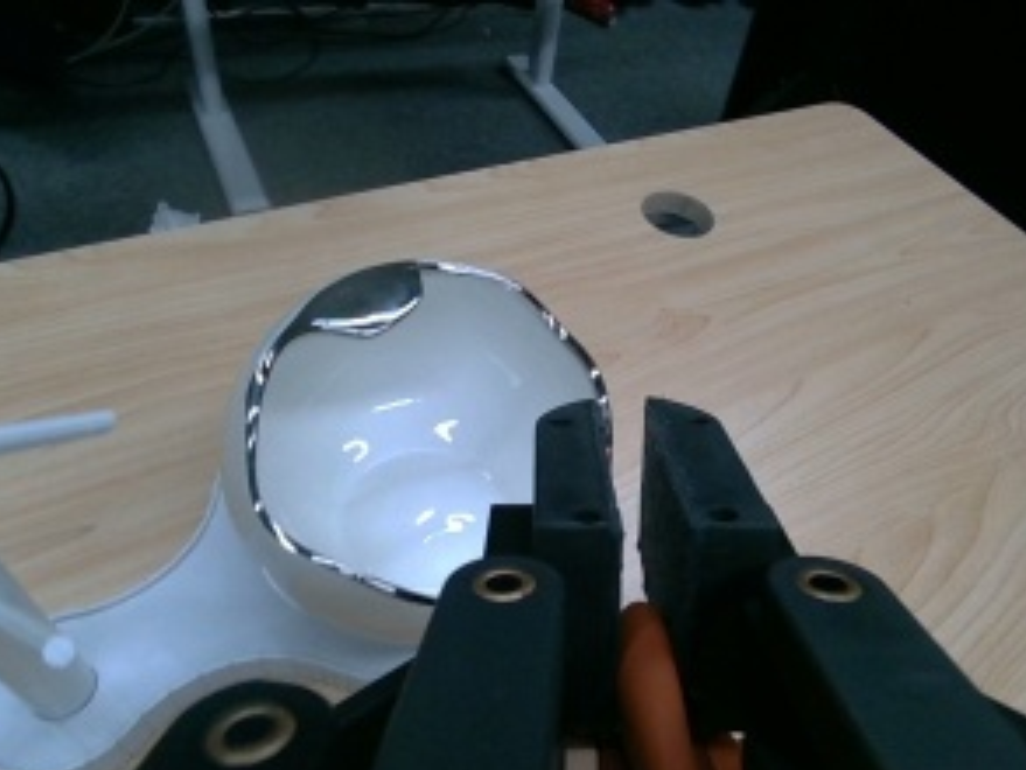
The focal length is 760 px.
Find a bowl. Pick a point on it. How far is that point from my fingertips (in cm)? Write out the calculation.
Where the fingertips would meet: pixel (615, 464), depth ~ 11.2 cm
Bowl: pixel (404, 376), depth ~ 30.6 cm
Ahead = object depth - fingertip depth = 30.6 - 11.2 = 19.4 cm
Right of the fingertips ~ -6.6 cm
Down from the fingertips ~ -2.4 cm
Total distance = sqrt(ahead**2 + right**2 + down**2) = sqrt(19.4**2 + (-6.6)**2 + (-2.4)**2) = 20.6 cm
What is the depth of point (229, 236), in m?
0.42
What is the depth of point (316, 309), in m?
0.24
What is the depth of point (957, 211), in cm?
56.5
